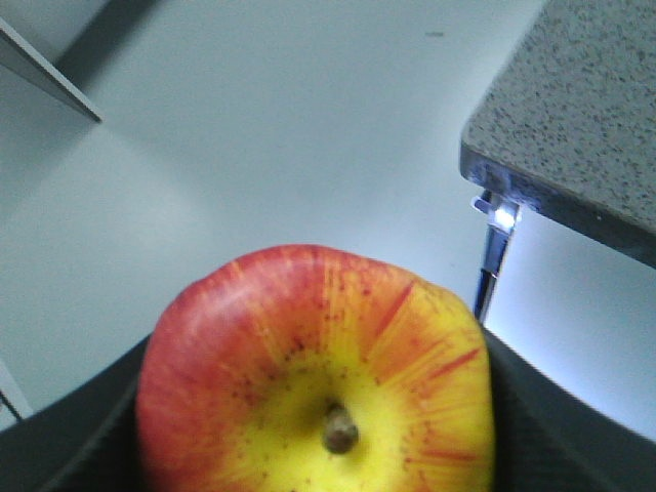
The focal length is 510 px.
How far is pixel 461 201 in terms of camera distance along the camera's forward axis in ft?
3.827

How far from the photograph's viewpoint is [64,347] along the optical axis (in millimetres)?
1255

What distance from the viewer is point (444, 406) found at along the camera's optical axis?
84mm

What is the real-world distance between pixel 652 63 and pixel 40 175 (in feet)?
5.078

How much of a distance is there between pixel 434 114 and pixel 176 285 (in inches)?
30.28

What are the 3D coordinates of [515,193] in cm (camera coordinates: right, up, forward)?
(11.4, 2.1, 30.9)

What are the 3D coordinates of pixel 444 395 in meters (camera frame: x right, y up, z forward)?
(0.019, -0.028, 0.085)

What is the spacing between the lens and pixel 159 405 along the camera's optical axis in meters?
0.082

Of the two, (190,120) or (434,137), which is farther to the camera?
(190,120)

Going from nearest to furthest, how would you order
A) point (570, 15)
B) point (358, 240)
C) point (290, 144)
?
1. point (570, 15)
2. point (358, 240)
3. point (290, 144)

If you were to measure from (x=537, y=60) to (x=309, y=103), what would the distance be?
110.0 cm

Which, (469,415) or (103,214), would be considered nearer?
(469,415)

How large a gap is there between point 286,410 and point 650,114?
11.09 inches

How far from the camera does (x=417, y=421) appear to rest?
84mm

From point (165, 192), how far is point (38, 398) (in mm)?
585

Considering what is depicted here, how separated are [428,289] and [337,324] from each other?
20 millimetres

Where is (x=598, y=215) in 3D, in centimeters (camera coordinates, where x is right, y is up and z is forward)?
(14.9, 0.7, 28.1)

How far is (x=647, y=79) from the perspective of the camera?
28.5 cm

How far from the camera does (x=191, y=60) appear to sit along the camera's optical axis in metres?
1.494

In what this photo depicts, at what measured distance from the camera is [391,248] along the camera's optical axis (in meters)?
1.171

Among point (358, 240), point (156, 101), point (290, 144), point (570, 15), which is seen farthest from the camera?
point (156, 101)

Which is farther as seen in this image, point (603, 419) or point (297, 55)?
point (297, 55)

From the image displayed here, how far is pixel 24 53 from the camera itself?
1278 mm
